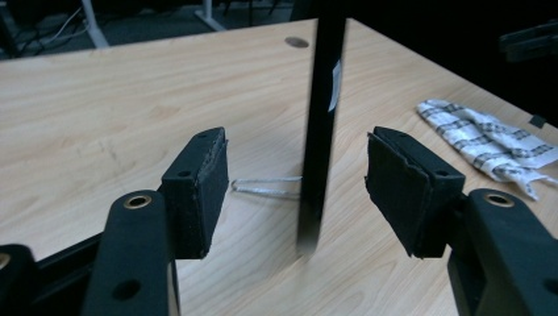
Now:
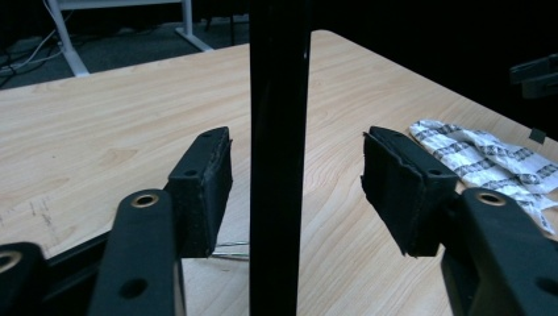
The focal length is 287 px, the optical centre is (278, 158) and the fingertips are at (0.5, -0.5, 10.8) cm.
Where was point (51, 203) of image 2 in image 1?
[115, 143]
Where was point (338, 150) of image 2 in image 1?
[351, 121]
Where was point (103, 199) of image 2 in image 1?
[155, 143]
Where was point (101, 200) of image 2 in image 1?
[154, 144]
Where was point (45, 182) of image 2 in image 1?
[109, 127]
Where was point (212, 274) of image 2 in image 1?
[244, 205]
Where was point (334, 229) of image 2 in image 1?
[346, 181]
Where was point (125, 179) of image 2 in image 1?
[171, 130]
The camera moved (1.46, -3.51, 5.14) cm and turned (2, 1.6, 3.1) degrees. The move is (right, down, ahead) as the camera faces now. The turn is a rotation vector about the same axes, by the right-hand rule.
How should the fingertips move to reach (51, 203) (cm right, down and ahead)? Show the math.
Same point in image 1: (115, 143)
Lens distortion: small
Corrected for the turn = (115, 143) rotated by (-2, -1.6, -3.1) degrees = (104, 162)
Disparity in x = 104 − 51 = 53 px
Pixels from centre = 104 − 278 = -174 px
Depth = (focal length × move right − pixels from centre × move ahead) / disparity = (287 × 1.46 − (-174) × 5.14) / 53 = (419.02 − (-894.36)) / 53 = 1313.38 / 53 = 24.8 cm
Right of the camera ≈ -19.9 cm
Down from the camera ≈ 3.9 cm
Offset = (right, down, depth) − fingertips = (-19.9, 3.9, 24.8) − (0.5, -0.5, 10.8) = (-20.4, 4.4, 14.0) cm
Between the fingers? no
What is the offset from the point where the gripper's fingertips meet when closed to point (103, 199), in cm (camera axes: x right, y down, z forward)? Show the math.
Same point in image 1: (155, 143)
Lens distortion: small
Corrected for the turn = (155, 143) rotated by (-2, -1.6, -3.1) degrees = (145, 160)
Disparity in x = 145 − 103 = 42 px
Pixels from centre = 145 − 278 = -133 px
Depth = (focal length × move right − pixels from centre × move ahead) / disparity = (287 × 1.46 − (-133) × 5.14) / 42 = (419.02 − (-683.62)) / 42 = 1102.64 / 42 = 26.3 cm
Right of the camera ≈ -16.3 cm
Down from the camera ≈ 3.8 cm
Offset = (right, down, depth) − fingertips = (-16.3, 3.8, 26.3) − (0.5, -0.5, 10.8) = (-16.8, 4.3, 15.5) cm
Between the fingers? no
